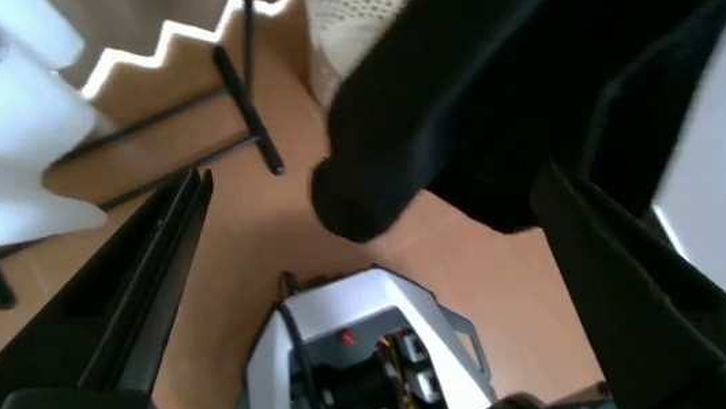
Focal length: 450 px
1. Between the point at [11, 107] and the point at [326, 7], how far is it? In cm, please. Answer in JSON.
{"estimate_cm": 79.4}
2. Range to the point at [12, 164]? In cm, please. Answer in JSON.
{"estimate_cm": 70.2}
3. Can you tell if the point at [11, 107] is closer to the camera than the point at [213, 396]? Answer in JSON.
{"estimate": true}
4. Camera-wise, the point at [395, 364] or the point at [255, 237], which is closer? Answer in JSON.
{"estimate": "point at [395, 364]"}
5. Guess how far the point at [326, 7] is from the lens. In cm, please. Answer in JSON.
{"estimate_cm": 117.5}
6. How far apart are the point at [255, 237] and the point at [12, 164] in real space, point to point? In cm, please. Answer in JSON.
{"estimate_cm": 62.2}
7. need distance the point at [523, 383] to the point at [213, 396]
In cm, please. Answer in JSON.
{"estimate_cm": 87.6}
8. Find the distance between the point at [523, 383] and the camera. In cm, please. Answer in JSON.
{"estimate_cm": 132.9}
